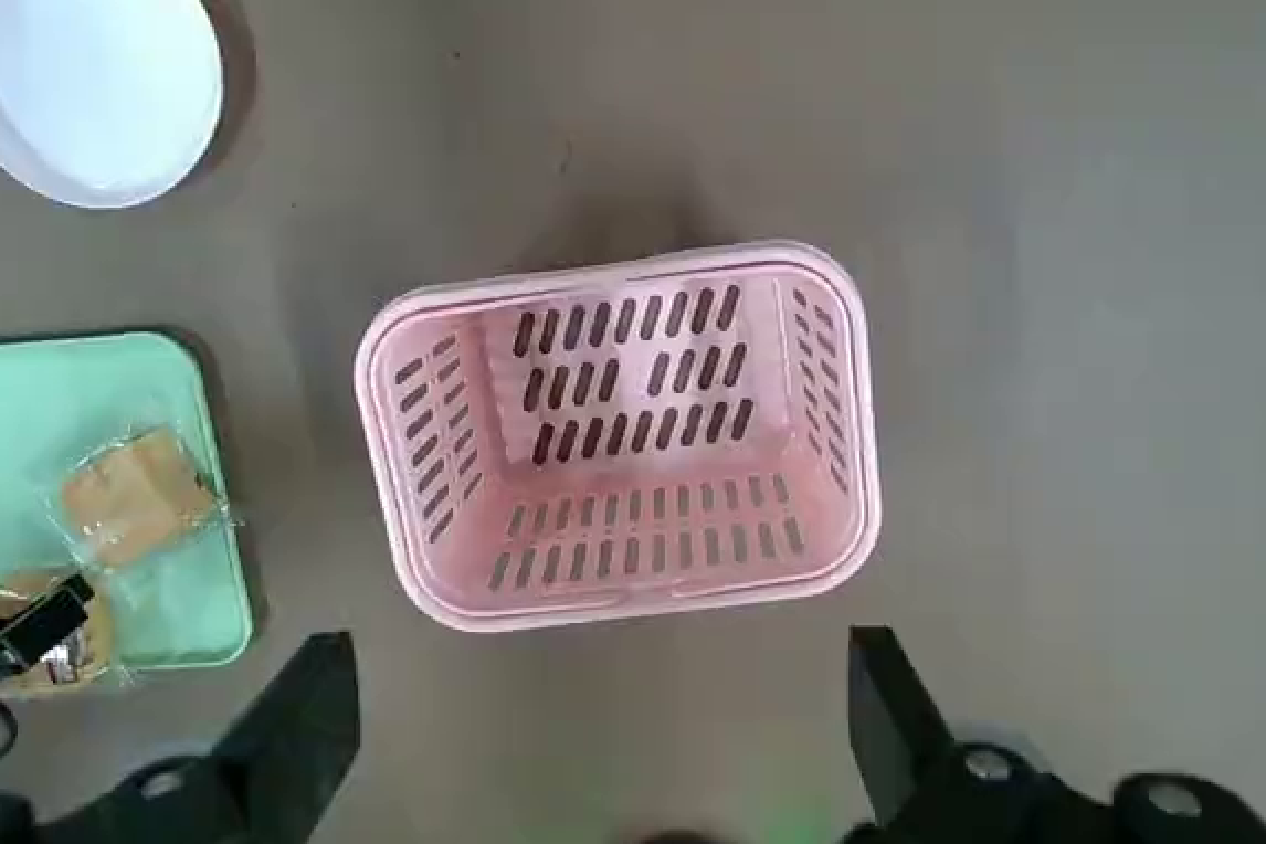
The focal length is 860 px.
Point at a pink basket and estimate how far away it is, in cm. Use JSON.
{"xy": [641, 436], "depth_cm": 62.4}
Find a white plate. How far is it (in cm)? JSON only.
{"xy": [82, 43], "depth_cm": 57.1}
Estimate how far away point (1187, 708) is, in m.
0.657
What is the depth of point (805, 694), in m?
0.664
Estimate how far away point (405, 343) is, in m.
0.491
